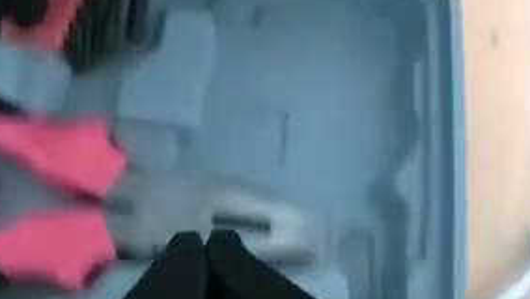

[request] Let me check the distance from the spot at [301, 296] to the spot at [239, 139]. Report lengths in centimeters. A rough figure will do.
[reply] 10 centimeters
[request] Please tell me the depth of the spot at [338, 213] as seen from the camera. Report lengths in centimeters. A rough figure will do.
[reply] 18 centimeters
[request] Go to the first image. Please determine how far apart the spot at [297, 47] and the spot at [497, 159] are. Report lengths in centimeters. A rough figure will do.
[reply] 7 centimeters
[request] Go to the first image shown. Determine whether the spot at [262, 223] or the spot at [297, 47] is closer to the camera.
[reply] The spot at [262, 223]
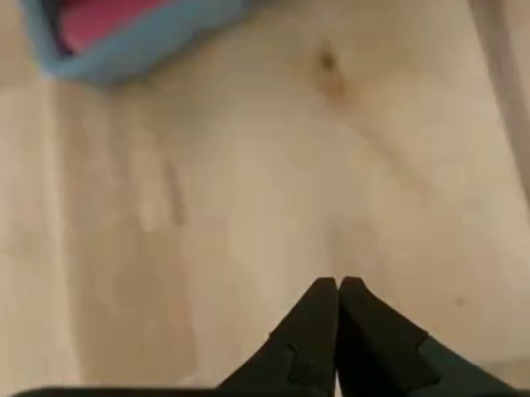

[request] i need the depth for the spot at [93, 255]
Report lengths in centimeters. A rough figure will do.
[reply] 19 centimeters
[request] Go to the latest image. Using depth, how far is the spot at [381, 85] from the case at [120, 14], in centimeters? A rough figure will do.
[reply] 10 centimeters
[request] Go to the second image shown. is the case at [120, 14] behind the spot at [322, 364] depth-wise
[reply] Yep
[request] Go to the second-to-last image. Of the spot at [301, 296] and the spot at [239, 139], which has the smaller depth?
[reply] The spot at [301, 296]
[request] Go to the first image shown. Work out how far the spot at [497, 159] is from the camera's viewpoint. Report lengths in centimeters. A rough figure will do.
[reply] 20 centimeters
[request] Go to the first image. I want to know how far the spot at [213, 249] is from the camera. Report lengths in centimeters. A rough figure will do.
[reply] 10 centimeters
